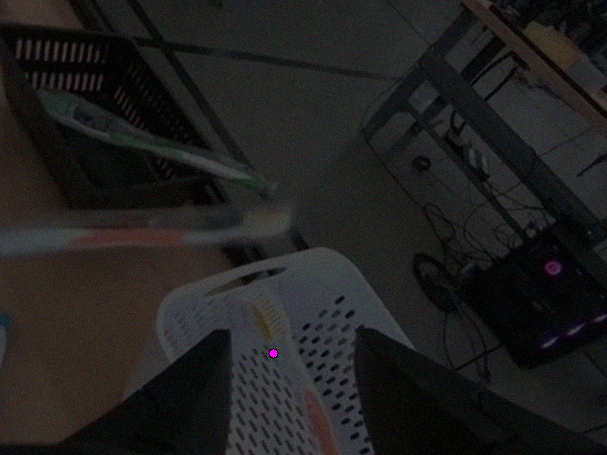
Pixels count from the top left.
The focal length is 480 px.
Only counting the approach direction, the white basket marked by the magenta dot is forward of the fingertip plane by 13.9 cm.
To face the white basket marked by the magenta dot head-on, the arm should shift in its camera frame down.
